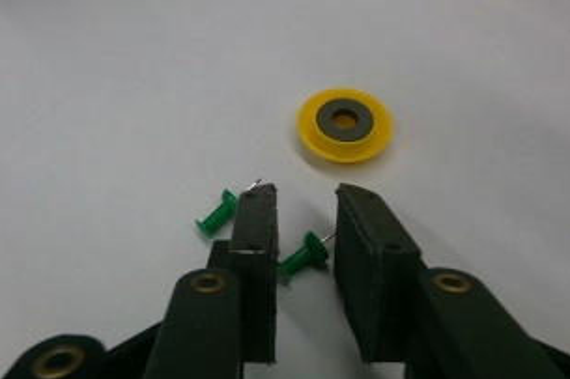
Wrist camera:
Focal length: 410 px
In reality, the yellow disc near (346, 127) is three centimetres wide.
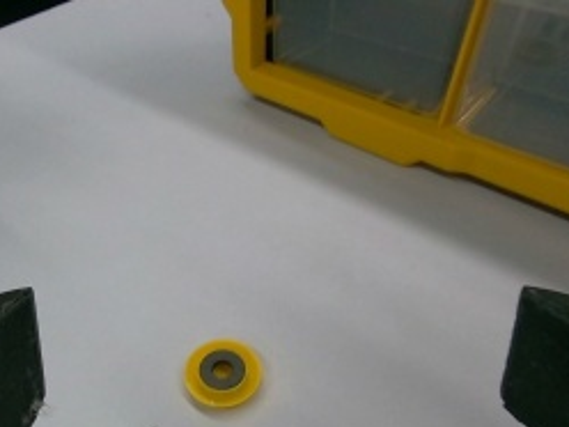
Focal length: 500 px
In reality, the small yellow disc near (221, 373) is three centimetres wide.
